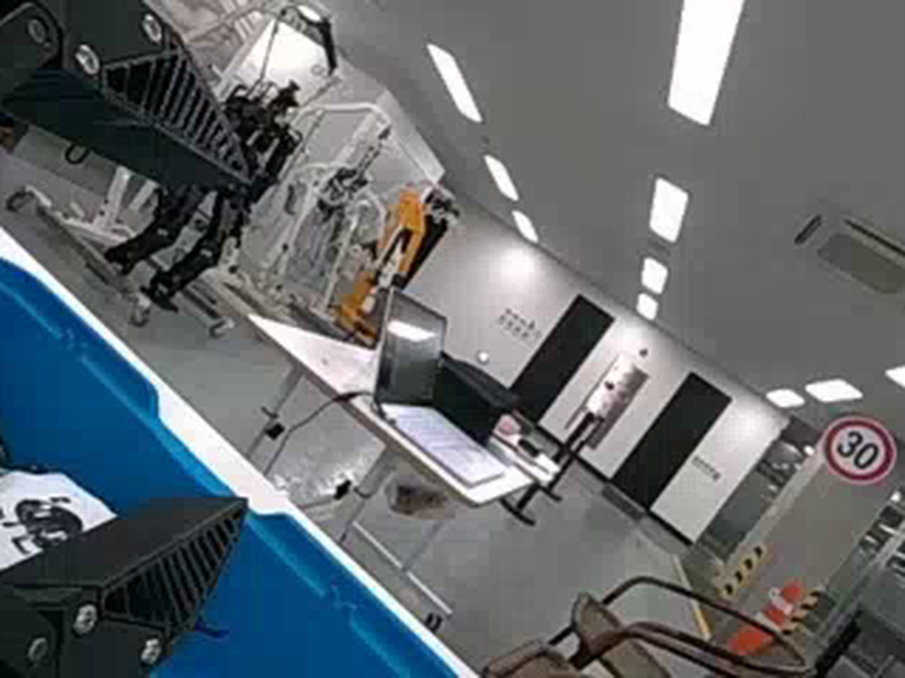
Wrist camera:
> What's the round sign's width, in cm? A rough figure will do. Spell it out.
fifty centimetres
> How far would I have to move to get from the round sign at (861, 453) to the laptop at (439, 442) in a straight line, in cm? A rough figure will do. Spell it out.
four hundred ten centimetres
